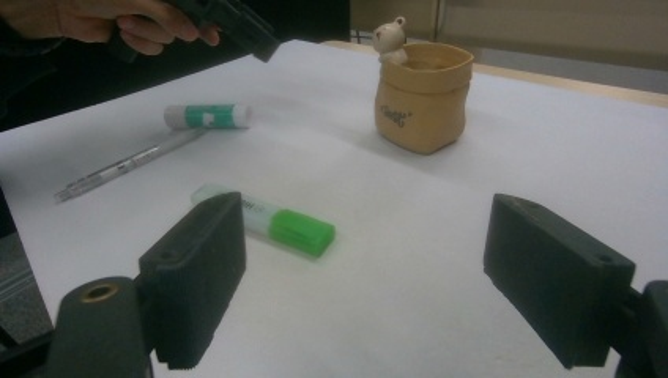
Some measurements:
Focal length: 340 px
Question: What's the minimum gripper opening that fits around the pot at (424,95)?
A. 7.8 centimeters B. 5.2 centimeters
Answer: A.

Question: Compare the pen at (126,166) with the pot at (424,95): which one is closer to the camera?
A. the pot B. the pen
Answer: A.

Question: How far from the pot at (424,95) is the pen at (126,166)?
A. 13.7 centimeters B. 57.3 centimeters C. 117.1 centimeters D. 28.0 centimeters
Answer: D.

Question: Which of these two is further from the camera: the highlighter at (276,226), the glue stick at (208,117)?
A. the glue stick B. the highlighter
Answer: A.

